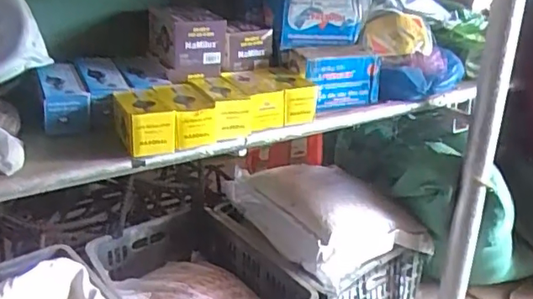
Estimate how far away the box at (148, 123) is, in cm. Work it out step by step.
Endpoints: (144, 89), (144, 156)
Actual span ~ 11.3 cm
Apparent span = 156 - 89 = 67 px
Focal length ~ 570 px
Depth = focal length * actual span / apparent span = 570 * 11.3 / 67 = 96.1 cm
